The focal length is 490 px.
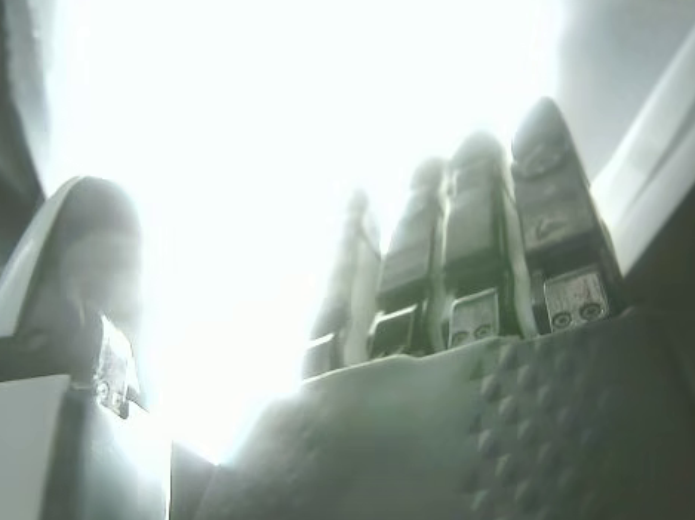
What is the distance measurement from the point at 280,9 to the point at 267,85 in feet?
0.20

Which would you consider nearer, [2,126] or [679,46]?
[679,46]

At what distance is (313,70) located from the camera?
40.2 cm

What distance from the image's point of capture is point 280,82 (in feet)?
1.37

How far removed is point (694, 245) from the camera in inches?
13.40

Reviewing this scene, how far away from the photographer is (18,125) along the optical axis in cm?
55.4

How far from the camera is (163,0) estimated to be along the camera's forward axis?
0.43 m

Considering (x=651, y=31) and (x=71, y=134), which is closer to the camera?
(x=651, y=31)

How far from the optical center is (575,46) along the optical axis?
12.60 inches

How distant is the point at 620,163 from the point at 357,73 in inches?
8.06

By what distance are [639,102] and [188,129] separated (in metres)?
0.38

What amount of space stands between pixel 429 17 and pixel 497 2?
0.155 ft

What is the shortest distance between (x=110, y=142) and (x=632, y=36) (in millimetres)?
480

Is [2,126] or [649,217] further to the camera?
[2,126]

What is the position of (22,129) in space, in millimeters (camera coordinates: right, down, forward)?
(-362, -146, 557)

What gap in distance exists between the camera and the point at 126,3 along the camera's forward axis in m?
0.44

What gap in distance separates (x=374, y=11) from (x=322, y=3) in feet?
0.14

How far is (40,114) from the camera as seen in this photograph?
0.54 meters

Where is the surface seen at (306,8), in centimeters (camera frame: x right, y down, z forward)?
(-3.2, -19.4, 38.3)

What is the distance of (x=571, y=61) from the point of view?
32.4 centimetres

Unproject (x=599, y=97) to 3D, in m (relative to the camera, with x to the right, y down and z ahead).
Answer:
(0.169, -0.110, 0.326)
